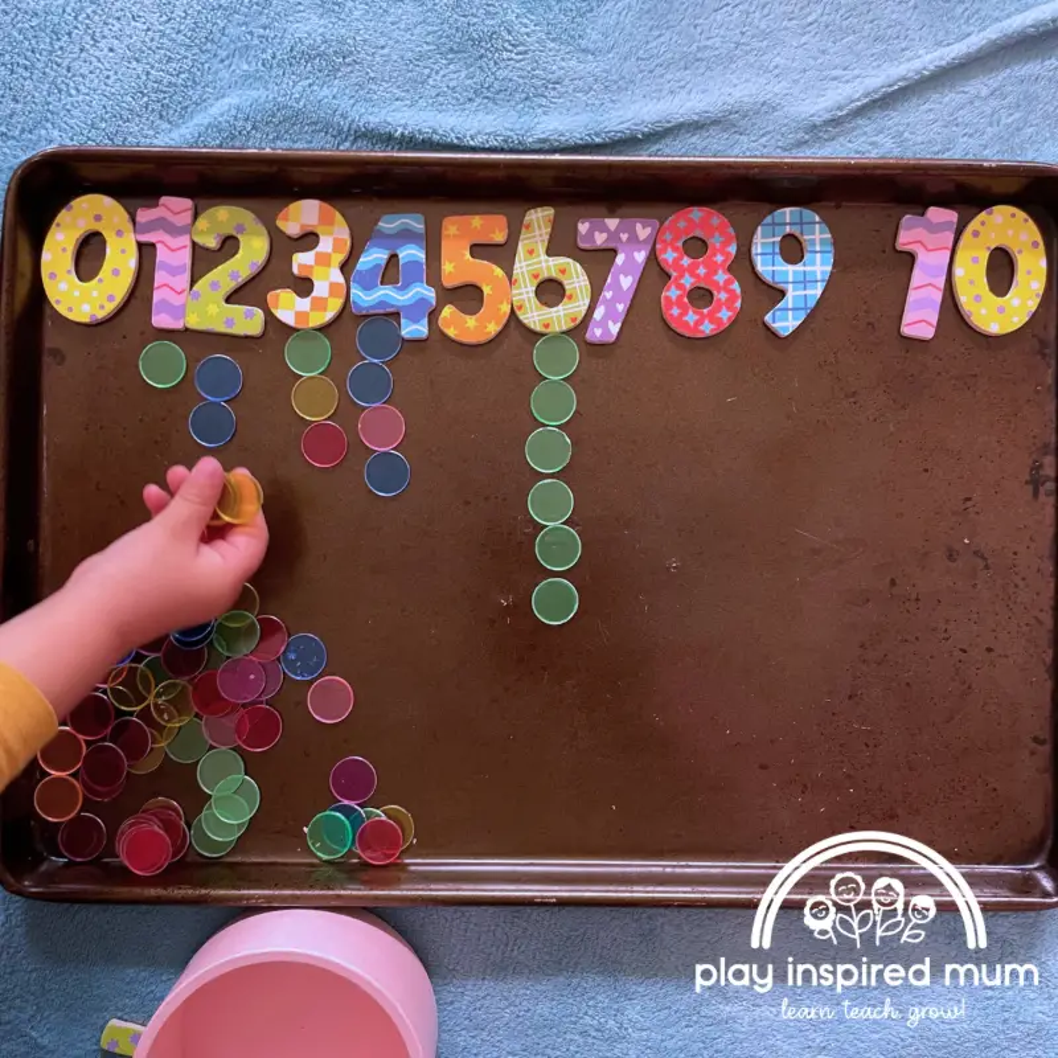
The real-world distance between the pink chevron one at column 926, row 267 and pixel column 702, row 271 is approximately 0.095 m.
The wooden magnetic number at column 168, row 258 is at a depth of 0.586 m.
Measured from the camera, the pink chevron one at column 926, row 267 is 0.589 m away.
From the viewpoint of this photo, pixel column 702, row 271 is 0.590 m away.
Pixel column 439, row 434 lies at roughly 0.590 m from the camera.
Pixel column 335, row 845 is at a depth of 0.590 m.
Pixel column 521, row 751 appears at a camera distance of 0.593 m.
